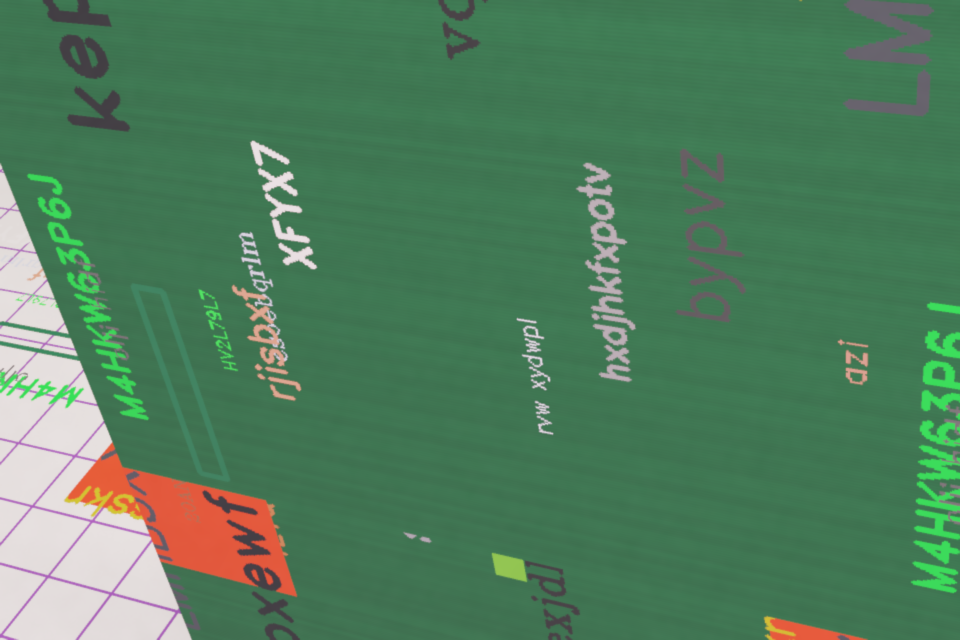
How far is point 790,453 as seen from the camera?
0.873 feet

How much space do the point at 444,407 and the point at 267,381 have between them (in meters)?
0.041

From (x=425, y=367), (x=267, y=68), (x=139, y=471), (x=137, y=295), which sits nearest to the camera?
(x=267, y=68)

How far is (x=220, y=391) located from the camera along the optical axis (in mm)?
323

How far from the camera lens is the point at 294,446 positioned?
1.064 feet

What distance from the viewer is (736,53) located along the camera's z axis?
0.721 feet

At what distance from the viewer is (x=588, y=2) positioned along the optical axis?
0.224 meters

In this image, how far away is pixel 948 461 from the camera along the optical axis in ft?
0.829

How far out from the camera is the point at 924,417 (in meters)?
0.249

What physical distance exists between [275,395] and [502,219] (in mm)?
81

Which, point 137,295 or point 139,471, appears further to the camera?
point 139,471

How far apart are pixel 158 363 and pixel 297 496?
4.3cm

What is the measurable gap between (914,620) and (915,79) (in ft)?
0.378

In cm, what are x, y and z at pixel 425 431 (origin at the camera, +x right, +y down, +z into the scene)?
(-1.1, 2.2, 30.3)

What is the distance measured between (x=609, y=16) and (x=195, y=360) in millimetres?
135

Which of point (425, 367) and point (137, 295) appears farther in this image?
point (137, 295)

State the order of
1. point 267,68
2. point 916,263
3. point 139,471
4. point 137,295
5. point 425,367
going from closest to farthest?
point 916,263
point 267,68
point 425,367
point 137,295
point 139,471

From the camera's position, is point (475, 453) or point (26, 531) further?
point (26, 531)

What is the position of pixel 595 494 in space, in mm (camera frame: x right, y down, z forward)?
(23, 34, 294)

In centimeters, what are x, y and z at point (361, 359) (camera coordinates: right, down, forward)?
(-2.3, 0.8, 29.7)

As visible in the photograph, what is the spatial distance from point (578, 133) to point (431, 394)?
75 millimetres

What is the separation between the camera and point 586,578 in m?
0.312

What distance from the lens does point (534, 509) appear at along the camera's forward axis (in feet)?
1.001
